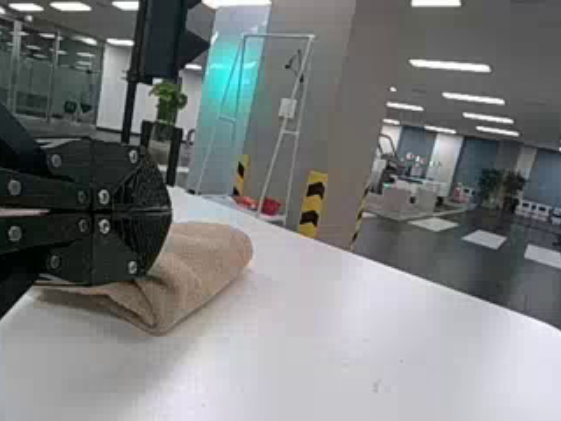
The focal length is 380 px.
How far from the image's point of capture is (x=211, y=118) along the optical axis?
312.8cm

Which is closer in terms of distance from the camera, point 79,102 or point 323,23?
point 323,23

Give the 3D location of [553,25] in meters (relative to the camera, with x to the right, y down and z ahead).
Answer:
(2.907, -1.974, 3.879)

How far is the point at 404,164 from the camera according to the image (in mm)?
8972

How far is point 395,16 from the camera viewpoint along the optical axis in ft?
8.767

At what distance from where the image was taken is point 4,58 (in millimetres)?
7037

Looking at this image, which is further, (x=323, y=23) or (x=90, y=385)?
(x=323, y=23)

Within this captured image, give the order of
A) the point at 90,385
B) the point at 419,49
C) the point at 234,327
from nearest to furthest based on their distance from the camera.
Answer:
the point at 90,385
the point at 234,327
the point at 419,49

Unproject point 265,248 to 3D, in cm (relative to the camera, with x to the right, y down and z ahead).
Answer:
(-2.1, 5.5, 55.8)

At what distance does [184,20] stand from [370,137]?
1515 millimetres

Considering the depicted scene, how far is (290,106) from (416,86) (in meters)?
6.119

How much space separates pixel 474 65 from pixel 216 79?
4500 mm

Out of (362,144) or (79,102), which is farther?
(79,102)

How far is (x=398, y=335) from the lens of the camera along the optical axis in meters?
0.364

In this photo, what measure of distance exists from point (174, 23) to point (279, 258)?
2.134m

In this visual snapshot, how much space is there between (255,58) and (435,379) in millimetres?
2820

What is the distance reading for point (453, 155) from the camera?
28.013 feet

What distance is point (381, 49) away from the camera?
2.638 meters

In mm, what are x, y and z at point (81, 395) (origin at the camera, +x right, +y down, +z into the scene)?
(-111, 104, 217)

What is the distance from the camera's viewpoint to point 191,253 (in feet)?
1.166

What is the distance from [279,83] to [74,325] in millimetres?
2551

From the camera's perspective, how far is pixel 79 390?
22.1cm

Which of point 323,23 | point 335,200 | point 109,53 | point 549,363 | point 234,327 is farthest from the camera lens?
point 109,53
